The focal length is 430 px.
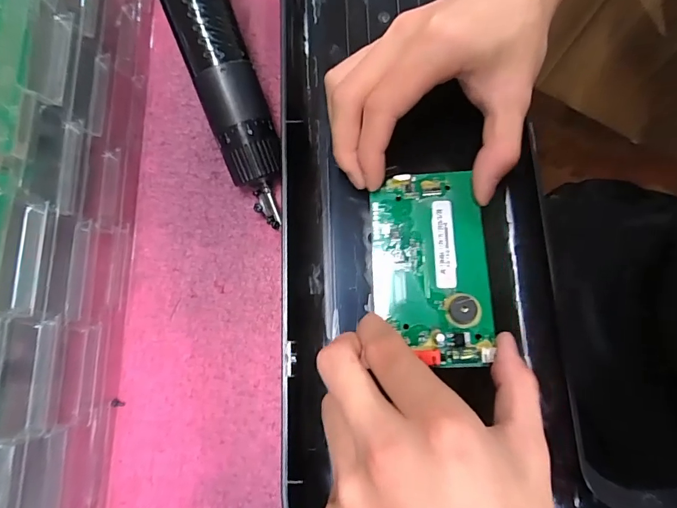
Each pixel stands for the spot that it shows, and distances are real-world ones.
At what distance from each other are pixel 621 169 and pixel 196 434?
27.81 inches

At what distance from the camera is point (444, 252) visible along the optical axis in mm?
232

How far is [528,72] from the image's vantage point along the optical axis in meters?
0.22

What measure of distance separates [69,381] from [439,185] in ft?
0.72

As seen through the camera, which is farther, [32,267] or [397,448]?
[32,267]

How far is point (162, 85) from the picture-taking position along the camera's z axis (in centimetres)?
28.2

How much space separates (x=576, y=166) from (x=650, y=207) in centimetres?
32.9

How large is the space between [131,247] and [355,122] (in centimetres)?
15.1

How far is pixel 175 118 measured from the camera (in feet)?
0.90

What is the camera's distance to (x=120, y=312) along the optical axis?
24.4cm

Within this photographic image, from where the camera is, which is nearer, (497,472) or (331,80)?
(497,472)

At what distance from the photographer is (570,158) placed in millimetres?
680

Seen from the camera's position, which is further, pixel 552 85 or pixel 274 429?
pixel 552 85

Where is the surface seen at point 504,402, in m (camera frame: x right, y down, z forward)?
(0.074, 0.067, 0.190)

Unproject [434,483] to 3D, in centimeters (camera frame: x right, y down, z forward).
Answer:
(3.2, 7.7, 14.4)

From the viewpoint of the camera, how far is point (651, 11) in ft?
1.31

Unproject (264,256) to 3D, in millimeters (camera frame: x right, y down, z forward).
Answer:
(-44, 1, 252)

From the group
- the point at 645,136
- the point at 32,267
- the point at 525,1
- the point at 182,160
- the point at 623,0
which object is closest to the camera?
the point at 32,267

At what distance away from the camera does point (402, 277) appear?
0.760 ft

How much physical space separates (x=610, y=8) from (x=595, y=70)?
0.06 meters

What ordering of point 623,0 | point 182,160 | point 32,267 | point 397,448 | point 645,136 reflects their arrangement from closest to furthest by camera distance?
point 397,448, point 32,267, point 182,160, point 623,0, point 645,136

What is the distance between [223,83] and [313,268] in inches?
4.38

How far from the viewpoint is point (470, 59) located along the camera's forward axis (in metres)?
0.21
